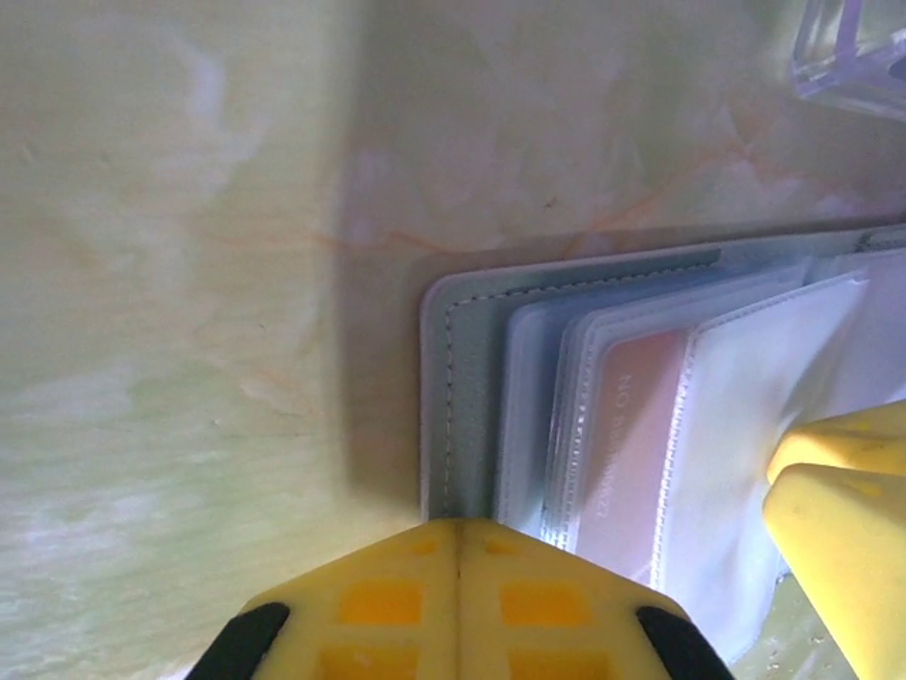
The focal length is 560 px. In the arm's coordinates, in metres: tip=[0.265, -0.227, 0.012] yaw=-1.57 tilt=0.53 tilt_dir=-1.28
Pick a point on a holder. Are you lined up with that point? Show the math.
Holder: pixel (852, 60)
Going straight down, the gripper lands at: (459, 513)
Offset right in the image ≈ 0.082 m
Offset up in the image ≈ 0.074 m
Image right, in the arm's axes = (cos(yaw), sin(yaw)) = (cos(-1.57), sin(-1.57)) = (0.001, -1.000)
Image up, in the arm's axes = (-sin(yaw), cos(yaw)) = (1.000, 0.001)
Move = offset right × image right + offset up × image up = 0.082 × (0.001, -1.000) + 0.074 × (1.000, 0.001) = (0.074, -0.082) m
Target = tip + move = (0.265, -0.227) + (0.074, -0.082) = (0.339, -0.309) m
Length of the move = √(0.074² + (-0.082)²) = 0.110 m
Lined up (within 0.02 m)? 0.110 ≥ 0.02, so no
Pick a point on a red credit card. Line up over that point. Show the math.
Red credit card: pixel (640, 444)
Going straight down, the gripper lands at: (459, 513)
Offset right in the image ≈ 0.031 m
Offset up in the image ≈ 0.010 m
Image right, in the arm's axes = (cos(yaw), sin(yaw)) = (cos(-1.57), sin(-1.57)) = (0.001, -1.000)
Image up, in the arm's axes = (-sin(yaw), cos(yaw)) = (1.000, 0.001)
Move = offset right × image right + offset up × image up = 0.031 × (0.001, -1.000) + 0.010 × (1.000, 0.001) = (0.010, -0.031) m
Target = tip + move = (0.265, -0.227) + (0.010, -0.031) = (0.275, -0.258) m
Length of the move = √(0.010² + (-0.031)²) = 0.033 m
Lined up already (within 0.02 m)? 0.033 ≥ 0.02, so no
